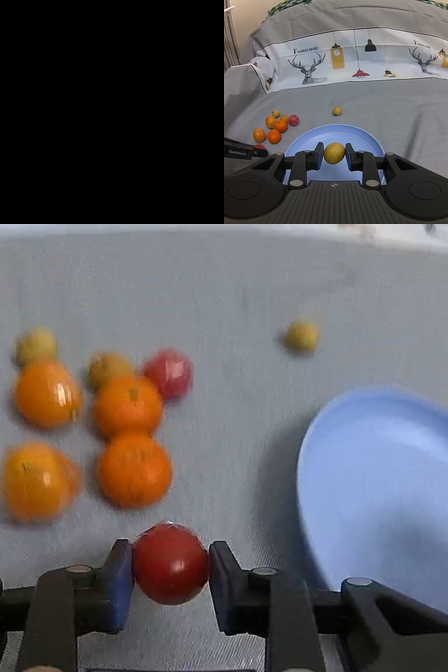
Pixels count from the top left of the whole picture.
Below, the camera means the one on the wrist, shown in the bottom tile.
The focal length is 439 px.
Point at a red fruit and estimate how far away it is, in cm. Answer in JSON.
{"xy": [170, 563], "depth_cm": 13.5}
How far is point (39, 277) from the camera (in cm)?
33.2
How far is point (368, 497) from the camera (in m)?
0.247
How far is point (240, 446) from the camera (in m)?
0.261
